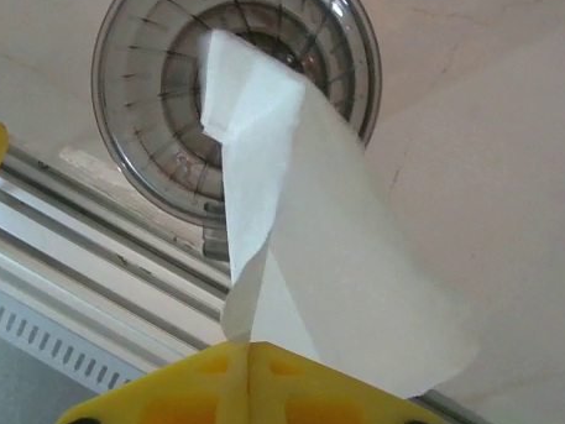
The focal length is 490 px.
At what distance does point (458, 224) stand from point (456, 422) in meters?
0.151

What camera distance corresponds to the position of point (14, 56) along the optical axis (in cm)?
33.7

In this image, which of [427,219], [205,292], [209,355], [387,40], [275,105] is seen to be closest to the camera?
[209,355]

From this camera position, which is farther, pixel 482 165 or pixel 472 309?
pixel 472 309

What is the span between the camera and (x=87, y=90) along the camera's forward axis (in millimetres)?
339

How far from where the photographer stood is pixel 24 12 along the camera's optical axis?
32.9cm

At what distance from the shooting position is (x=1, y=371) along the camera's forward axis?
1.323ft

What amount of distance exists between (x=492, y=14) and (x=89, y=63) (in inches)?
10.72

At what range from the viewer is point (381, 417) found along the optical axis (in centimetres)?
6.6

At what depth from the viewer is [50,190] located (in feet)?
1.183

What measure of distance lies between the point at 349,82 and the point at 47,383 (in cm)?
37.0

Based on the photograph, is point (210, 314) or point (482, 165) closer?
point (482, 165)

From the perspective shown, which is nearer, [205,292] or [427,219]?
[427,219]

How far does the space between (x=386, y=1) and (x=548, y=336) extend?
25.5cm

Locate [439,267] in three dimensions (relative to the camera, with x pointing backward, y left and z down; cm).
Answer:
(-35.0, -10.9, 3.9)

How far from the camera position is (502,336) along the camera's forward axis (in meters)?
0.358

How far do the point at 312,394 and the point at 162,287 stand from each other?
1.046 ft

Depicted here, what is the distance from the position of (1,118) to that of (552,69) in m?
0.384

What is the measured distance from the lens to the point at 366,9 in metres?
0.315

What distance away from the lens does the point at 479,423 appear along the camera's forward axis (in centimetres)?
37.6

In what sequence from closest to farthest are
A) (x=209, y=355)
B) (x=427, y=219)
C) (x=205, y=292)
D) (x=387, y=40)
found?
1. (x=209, y=355)
2. (x=387, y=40)
3. (x=427, y=219)
4. (x=205, y=292)

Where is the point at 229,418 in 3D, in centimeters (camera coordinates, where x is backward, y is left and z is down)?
(-6.5, 0.7, 2.7)

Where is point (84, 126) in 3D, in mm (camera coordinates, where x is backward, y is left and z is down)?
(-345, 146, -63)
